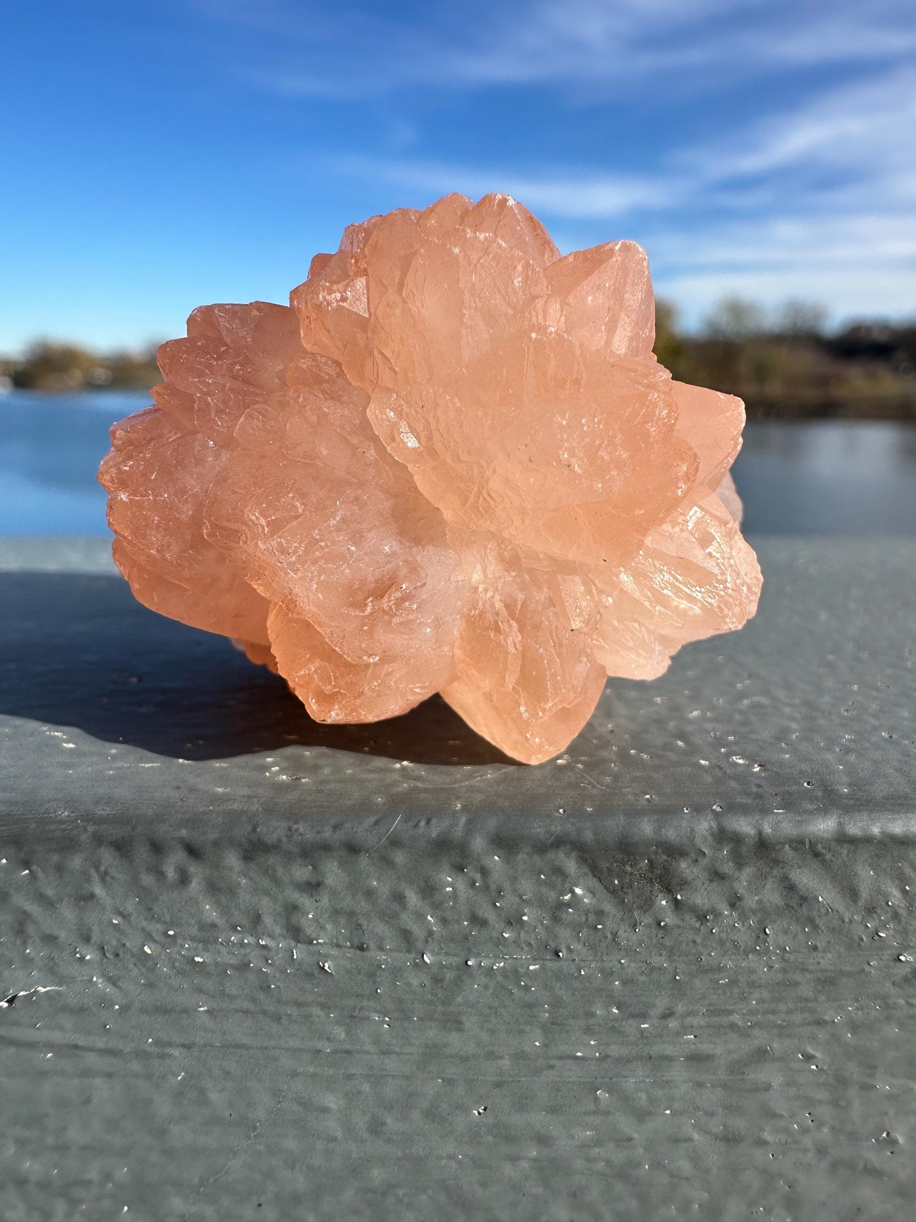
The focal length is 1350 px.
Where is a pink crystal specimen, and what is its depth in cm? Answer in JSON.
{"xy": [441, 479], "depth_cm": 13.6}
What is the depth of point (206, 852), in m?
0.13
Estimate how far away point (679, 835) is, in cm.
13.3
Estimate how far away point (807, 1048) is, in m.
0.12
